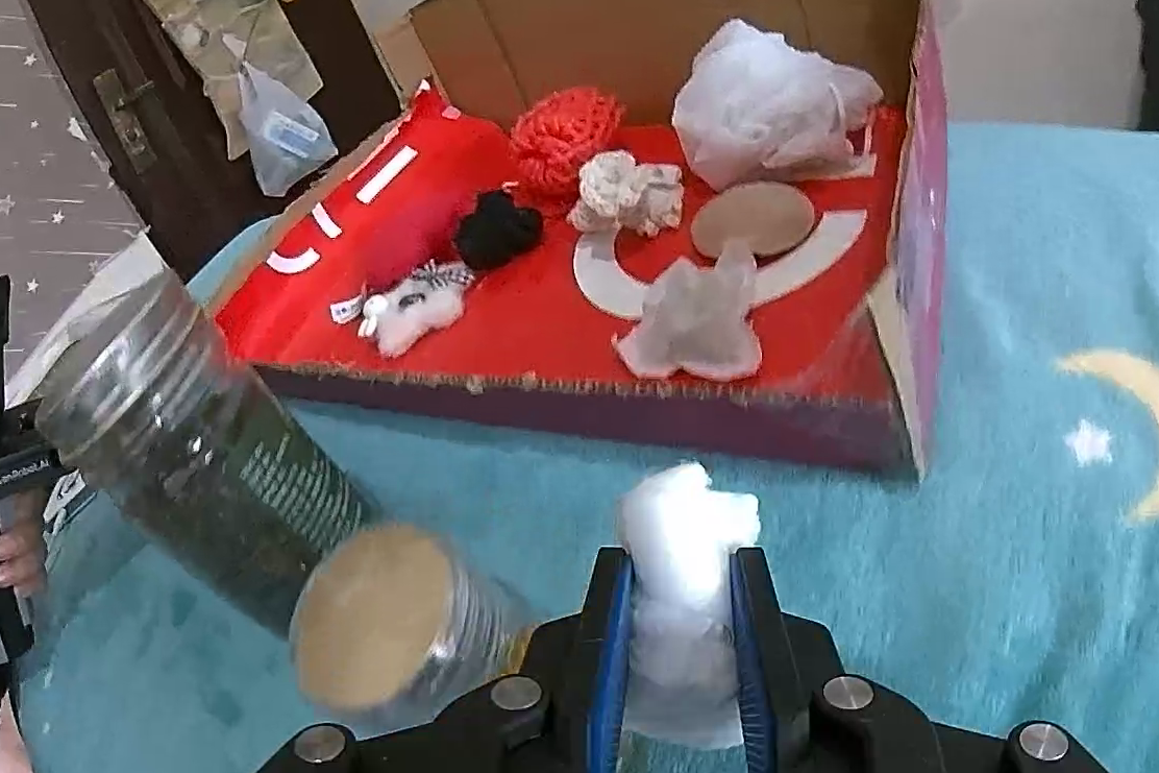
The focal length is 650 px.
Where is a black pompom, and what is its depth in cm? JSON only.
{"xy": [498, 231], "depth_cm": 29.7}
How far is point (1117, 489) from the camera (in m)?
0.14
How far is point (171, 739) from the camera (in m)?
0.17
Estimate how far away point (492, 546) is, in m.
0.20
